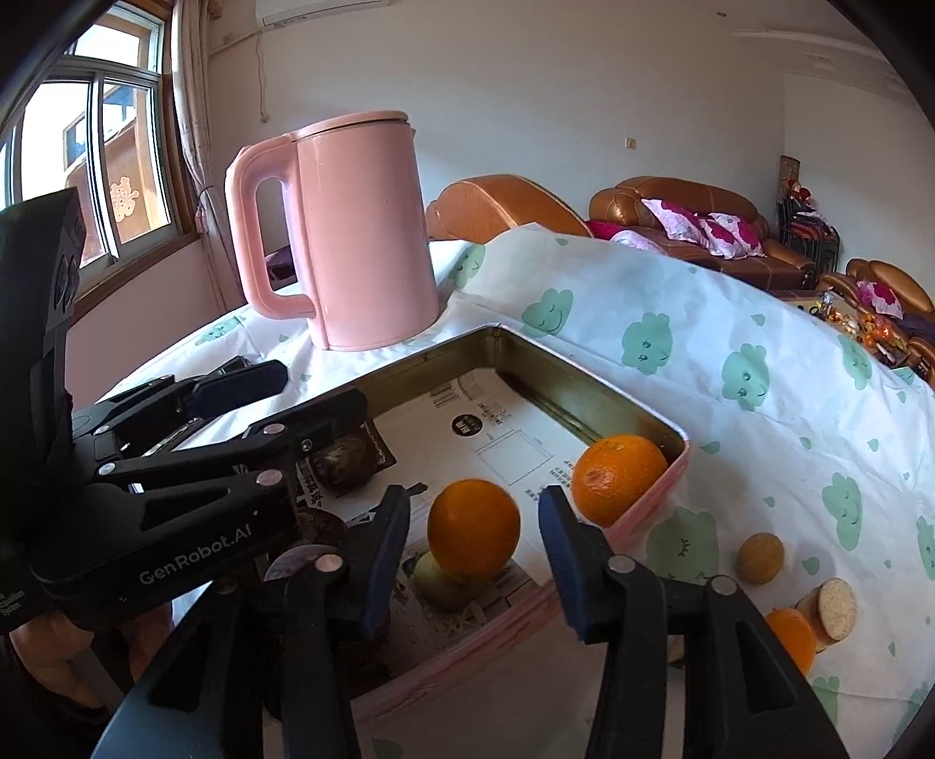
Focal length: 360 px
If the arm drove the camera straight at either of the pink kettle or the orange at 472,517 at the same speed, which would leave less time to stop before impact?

the orange

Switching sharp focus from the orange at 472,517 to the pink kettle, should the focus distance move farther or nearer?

farther

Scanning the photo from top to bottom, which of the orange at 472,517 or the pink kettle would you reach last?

the orange

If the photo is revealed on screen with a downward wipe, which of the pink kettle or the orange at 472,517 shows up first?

the pink kettle

